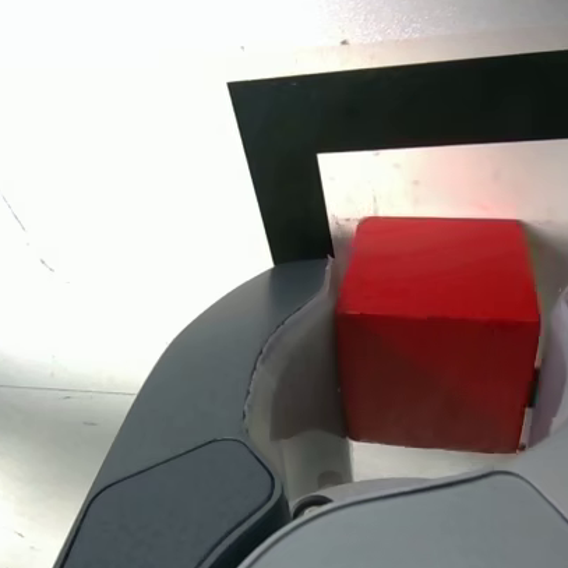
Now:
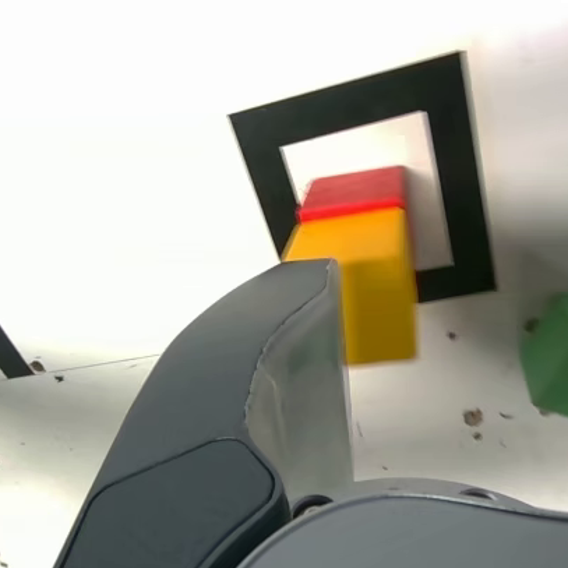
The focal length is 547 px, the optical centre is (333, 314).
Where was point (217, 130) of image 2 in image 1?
[206, 106]
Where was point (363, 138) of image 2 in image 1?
[466, 165]
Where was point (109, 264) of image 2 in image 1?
[28, 274]
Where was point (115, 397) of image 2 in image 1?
[43, 425]
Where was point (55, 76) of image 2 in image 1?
out of view
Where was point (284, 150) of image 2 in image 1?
[322, 159]
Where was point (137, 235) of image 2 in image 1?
[69, 243]
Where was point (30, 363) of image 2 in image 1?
out of view
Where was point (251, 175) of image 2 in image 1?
[259, 189]
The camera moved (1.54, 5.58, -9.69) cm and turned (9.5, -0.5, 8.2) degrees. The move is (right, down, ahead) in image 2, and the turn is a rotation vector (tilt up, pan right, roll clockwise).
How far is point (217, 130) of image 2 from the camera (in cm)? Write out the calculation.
In image 1: (206, 106)
Lens distortion: small
Corrected for the turn = (206, 106) rotated by (-9.5, 0.5, -8.2) degrees = (196, 223)
Shift in y = 223 - 130 = 93 px
Pixels from centre = 223 - 314 = -91 px
Depth = (focal length * move down - pixels from centre * move ahead) / shift = (547 * 5.58 - (-91) * (-9.69)) / 93 = (3052.26 - 881.79) / 93 = 2170.47 / 93 = 23.3 cm
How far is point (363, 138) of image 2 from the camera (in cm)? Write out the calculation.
In image 1: (466, 165)
Lens distortion: small
Corrected for the turn = (466, 165) rotated by (-9.5, 0.5, -8.2) degrees = (451, 242)
Shift in y = 242 - 138 = 104 px
Pixels from centre = 242 - 314 = -72 px
Depth = (focal length * move down - pixels from centre * move ahead) / shift = (547 * 5.58 - (-72) * (-9.69)) / 104 = (3052.26 - 697.68) / 104 = 2354.58 / 104 = 22.6 cm
